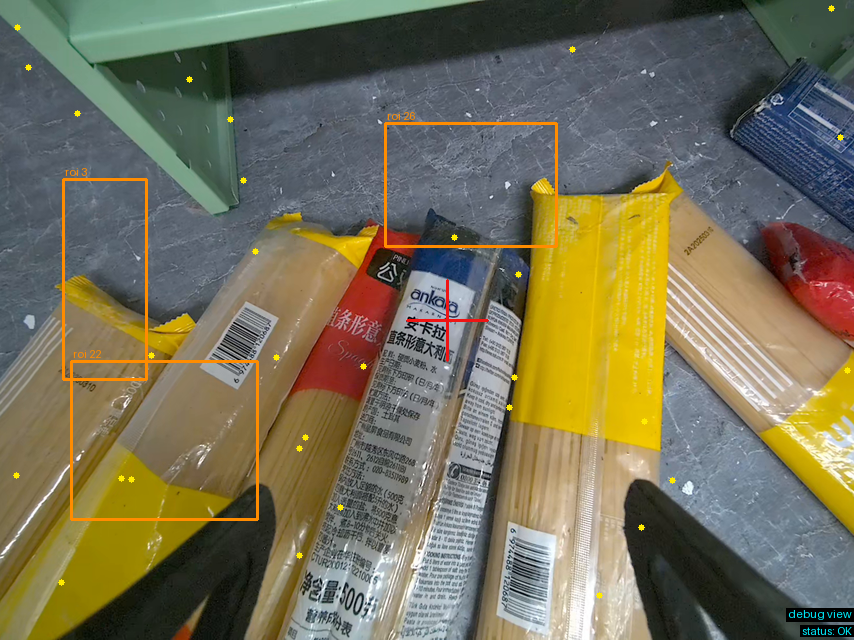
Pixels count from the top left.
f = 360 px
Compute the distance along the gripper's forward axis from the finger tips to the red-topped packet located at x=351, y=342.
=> 11.1 cm
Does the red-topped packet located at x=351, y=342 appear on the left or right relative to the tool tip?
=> Left
